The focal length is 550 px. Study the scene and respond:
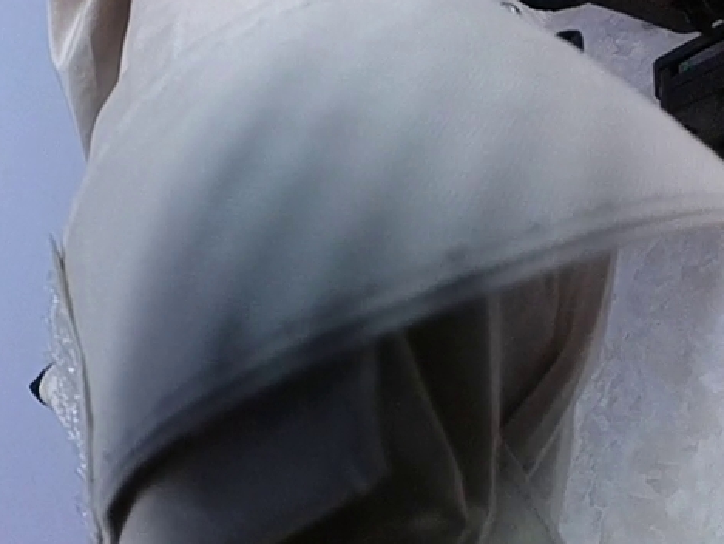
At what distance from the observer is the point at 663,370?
1.036 ft

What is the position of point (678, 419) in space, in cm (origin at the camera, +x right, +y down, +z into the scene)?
(19.9, 9.1, 29.4)

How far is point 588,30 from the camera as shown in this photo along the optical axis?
0.486 metres

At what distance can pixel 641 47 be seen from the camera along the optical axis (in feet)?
1.385

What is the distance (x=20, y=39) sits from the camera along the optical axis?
16.41 inches

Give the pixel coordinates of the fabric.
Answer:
(372, 226)

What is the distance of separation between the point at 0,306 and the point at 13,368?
0.193 ft

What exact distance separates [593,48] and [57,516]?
0.707 meters

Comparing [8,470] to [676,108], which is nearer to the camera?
[676,108]

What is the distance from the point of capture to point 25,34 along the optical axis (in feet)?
1.372

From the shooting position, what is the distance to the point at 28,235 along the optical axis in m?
0.437

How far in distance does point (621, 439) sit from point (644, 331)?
7.5 centimetres

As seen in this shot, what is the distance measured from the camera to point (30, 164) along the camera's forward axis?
434 millimetres

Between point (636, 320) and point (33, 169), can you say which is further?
point (33, 169)

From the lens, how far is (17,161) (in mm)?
427

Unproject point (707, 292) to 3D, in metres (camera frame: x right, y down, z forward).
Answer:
(0.226, 0.012, 0.308)

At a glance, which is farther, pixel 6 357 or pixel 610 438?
pixel 6 357

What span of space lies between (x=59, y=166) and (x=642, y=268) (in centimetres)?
50.1
